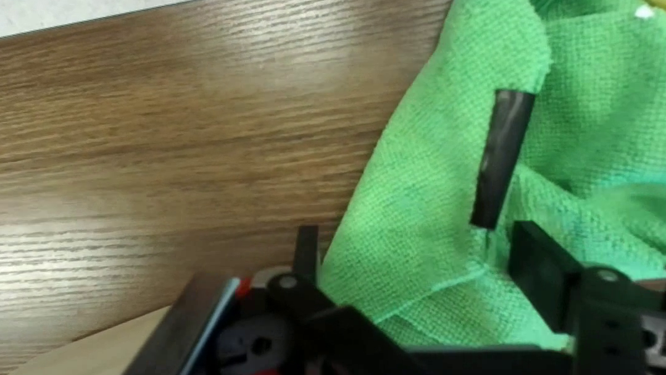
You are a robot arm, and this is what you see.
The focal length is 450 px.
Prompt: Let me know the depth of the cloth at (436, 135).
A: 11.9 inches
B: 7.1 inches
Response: B

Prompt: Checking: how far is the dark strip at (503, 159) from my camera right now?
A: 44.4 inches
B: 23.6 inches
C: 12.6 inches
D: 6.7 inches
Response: D

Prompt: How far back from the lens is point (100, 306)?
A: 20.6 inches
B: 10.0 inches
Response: B

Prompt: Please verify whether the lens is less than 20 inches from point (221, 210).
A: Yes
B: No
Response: A

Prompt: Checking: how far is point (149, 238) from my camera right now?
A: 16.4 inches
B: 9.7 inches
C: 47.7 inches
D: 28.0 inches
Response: B

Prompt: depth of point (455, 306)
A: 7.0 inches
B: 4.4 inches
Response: A

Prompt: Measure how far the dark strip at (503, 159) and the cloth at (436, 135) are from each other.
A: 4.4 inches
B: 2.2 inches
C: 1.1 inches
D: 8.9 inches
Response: C

